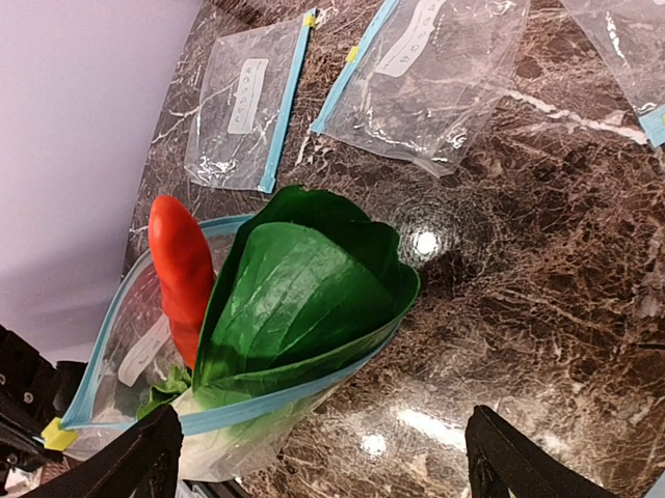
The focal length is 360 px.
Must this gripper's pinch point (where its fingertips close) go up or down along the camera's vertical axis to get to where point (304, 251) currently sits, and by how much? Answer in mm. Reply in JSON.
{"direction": "up", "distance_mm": 51}

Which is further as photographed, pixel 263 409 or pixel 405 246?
pixel 405 246

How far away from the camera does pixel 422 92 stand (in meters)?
0.214

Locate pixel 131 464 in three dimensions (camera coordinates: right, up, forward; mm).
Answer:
(-44, -50, 64)

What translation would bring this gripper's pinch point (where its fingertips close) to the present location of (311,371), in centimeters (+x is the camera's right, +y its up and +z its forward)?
(-0.5, 0.8, 2.9)

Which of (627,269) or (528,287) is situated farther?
(528,287)

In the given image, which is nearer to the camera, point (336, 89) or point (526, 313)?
point (526, 313)

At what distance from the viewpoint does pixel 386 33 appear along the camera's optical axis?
23.5 centimetres

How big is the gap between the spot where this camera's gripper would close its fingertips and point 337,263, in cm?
5.2

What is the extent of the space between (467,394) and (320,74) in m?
0.271

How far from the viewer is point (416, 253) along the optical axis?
205mm

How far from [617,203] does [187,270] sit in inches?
7.79

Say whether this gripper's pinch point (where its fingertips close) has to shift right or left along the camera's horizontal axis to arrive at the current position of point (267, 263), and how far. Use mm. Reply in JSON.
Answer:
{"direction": "left", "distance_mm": 20}

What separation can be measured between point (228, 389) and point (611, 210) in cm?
18.9

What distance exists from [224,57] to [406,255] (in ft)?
1.054

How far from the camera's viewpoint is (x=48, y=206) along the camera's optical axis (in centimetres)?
48.9

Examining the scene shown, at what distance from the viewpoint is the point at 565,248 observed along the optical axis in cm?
14.7

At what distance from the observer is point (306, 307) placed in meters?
0.119

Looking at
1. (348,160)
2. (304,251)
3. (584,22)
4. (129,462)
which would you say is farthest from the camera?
(348,160)

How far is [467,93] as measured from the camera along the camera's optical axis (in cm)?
19.1

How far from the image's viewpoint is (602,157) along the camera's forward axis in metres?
0.137

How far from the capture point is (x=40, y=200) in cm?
47.7

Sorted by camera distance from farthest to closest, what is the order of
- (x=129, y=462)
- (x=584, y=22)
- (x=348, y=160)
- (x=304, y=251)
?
(x=348, y=160), (x=584, y=22), (x=304, y=251), (x=129, y=462)

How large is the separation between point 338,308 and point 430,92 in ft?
0.543

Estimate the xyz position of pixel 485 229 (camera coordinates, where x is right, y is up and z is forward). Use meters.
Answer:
(0.088, 0.011, 0.178)

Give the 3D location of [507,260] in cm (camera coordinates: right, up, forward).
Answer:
(9.5, -0.6, 16.7)

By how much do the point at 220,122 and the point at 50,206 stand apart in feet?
1.278
